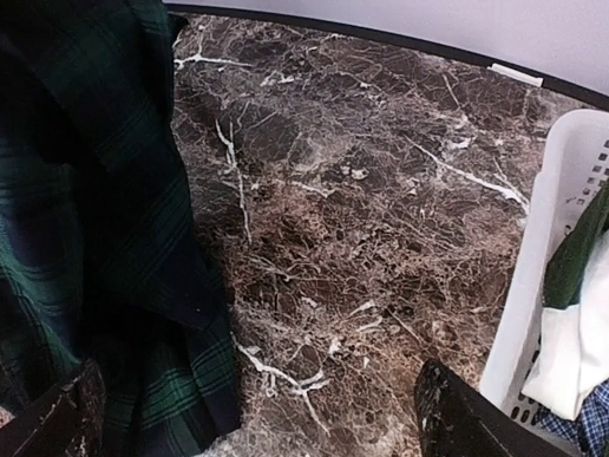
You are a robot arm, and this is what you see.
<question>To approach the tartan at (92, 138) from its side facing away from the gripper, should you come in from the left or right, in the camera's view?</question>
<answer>left</answer>
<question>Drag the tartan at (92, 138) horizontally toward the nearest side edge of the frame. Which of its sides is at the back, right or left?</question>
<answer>right</answer>
